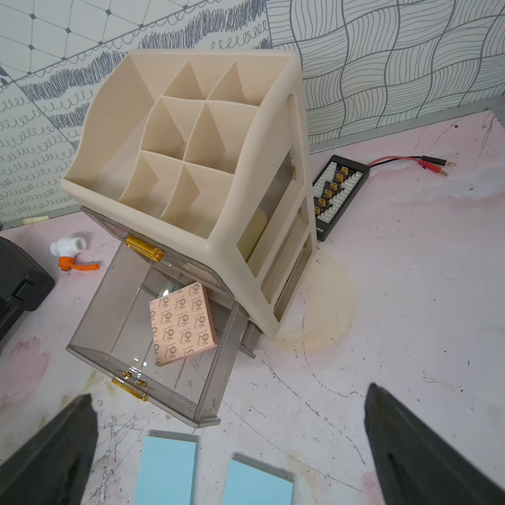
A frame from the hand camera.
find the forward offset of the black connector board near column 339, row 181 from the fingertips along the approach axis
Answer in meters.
around 0.41 metres

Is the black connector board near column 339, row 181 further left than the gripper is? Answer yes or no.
no

